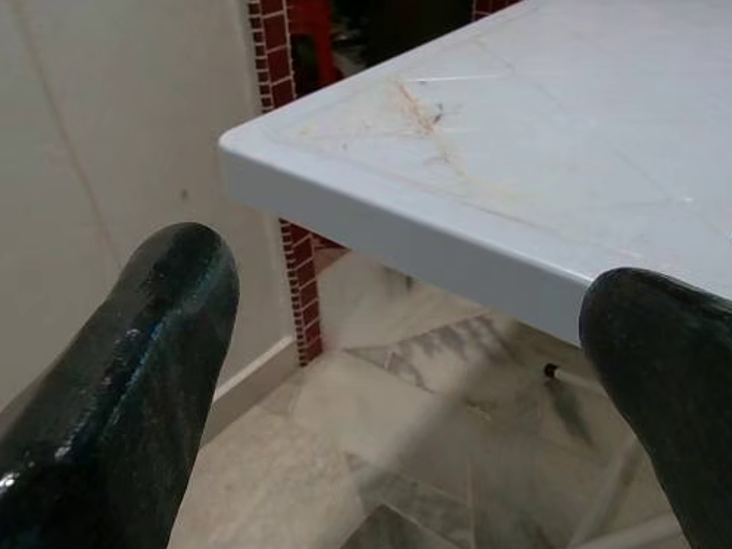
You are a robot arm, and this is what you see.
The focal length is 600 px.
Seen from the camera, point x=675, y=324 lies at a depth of 80 mm.
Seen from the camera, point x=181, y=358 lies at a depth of 76 mm.
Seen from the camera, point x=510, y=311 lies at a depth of 317 mm.
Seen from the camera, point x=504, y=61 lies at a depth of 540 mm.
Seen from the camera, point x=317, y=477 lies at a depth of 1024 mm.
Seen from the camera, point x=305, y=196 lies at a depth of 383 mm.
